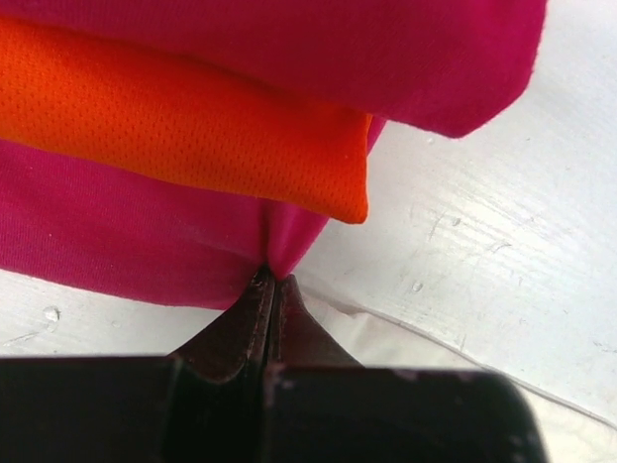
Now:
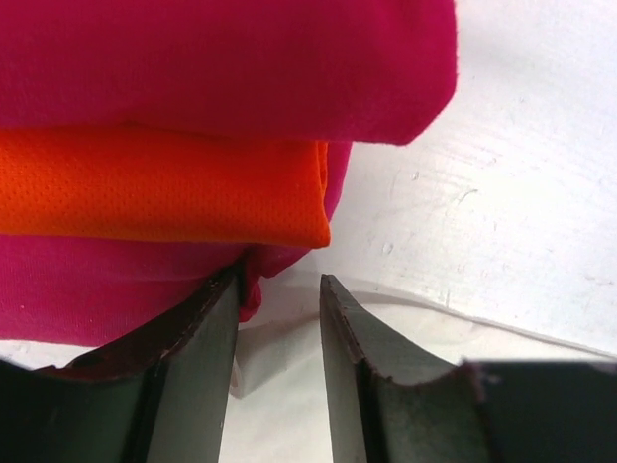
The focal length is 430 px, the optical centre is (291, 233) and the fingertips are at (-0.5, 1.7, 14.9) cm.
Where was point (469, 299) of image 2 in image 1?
[483, 347]
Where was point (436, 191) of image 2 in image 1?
[472, 240]
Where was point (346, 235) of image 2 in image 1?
[381, 268]
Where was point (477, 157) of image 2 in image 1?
[517, 213]
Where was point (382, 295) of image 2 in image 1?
[403, 329]
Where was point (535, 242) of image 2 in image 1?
[553, 302]
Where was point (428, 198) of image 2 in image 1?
[464, 245]
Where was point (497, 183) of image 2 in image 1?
[530, 241]
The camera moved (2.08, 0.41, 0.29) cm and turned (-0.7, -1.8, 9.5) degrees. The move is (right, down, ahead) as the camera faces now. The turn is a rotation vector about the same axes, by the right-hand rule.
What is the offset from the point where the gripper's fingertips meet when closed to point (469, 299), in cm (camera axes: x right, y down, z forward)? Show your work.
In image 1: (483, 347)
Lens distortion: small
Corrected for the turn = (483, 347) rotated by (0.7, 1.8, -9.5) degrees = (515, 308)
Disparity in x = 515 − 469 = 46 px
Pixels from centre = 515 − 291 = 224 px
Depth = (focal length × move right − pixels from centre × move ahead) ÷ disparity = (430 × 2.08 − 224 × 0.29) ÷ 46 = (894.4 − 64.96) ÷ 46 = 829.44 ÷ 46 = 18.0 cm
Right of the camera = (x − centre x) × depth ÷ focal length = (469 − 291) × 18.0 ÷ 430 = 7.5 cm
Down from the camera = (y − centre y) × depth ÷ focal length = (299 − 233) × 18.0 ÷ 430 = 2.8 cm
From the fingertips = (right, down, depth) − fingertips = (7.5, 2.8, 18.0) − (-0.5, 1.7, 14.9) = (8.0, 1.1, 3.1) cm
Would the fingertips close on that exact spot? no
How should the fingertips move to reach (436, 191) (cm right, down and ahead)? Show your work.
In image 1: (472, 240)
Lens distortion: small
Corrected for the turn = (472, 240) rotated by (0.7, 1.8, -9.5) degrees = (486, 203)
Disparity in x = 486 − 436 = 50 px
Pixels from centre = 486 − 291 = 195 px
Depth = (focal length × move right − pixels from centre × move ahead) ÷ disparity = (430 × 2.08 − 195 × 0.29) ÷ 50 = (894.4 − 56.55) ÷ 50 = 837.85 ÷ 50 = 16.8 cm
Right of the camera = (x − centre x) × depth ÷ focal length = (436 − 291) × 16.8 ÷ 430 = 5.7 cm
Down from the camera = (y − centre y) × depth ÷ focal length = (191 − 233) × 16.8 ÷ 430 = -1.6 cm
From the fingertips = (right, down, depth) − fingertips = (5.7, -1.6, 16.8) − (-0.5, 1.7, 14.9) = (6.2, -3.3, 1.9) cm
Would the fingertips close on that exact spot? no
